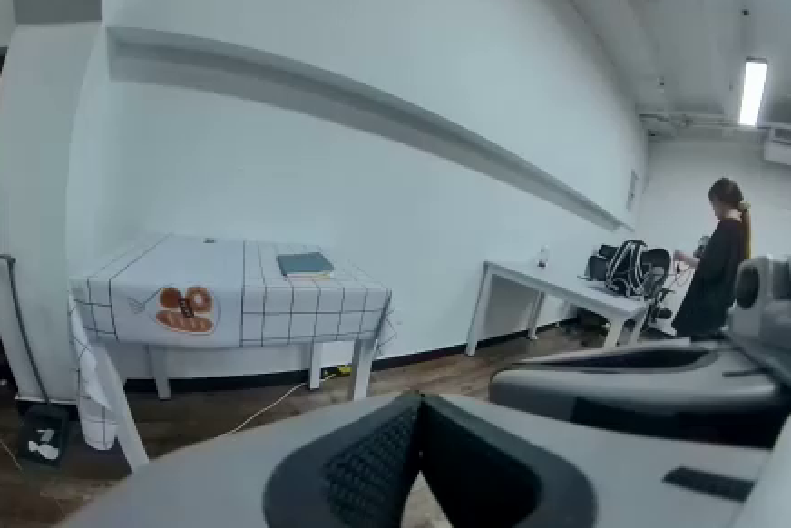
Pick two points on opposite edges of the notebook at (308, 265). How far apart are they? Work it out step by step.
Actual size ≈ 15.4 cm
Edge pixels: (280, 267), (331, 264)
Size in pixels = √((331 − 280)² + (267 − 264)²) = 51 px
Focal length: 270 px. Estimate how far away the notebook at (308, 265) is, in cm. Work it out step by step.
Depth = focal length × actual size / size in pixels = 270 × 15.4 / 51 = 81.5 cm
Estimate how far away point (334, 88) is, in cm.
108.1
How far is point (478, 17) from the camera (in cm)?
124.2
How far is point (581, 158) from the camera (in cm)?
219.1
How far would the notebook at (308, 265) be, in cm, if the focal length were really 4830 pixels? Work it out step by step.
Depth = focal length × actual size / size in pixels = 4830 × 15.4 / 51 = 1458.5 cm
